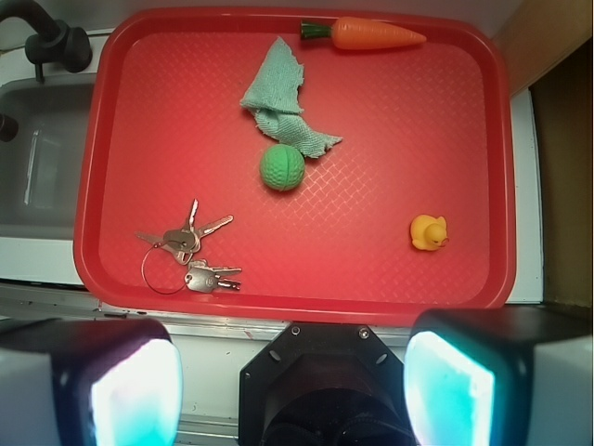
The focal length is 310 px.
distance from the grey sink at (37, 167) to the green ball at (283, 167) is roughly 28.0 cm
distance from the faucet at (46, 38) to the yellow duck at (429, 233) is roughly 43.6 cm
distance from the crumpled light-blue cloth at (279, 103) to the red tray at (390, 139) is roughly 11.8 cm
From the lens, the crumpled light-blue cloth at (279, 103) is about 30.1 cm away.
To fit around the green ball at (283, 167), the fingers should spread 4.3 cm.
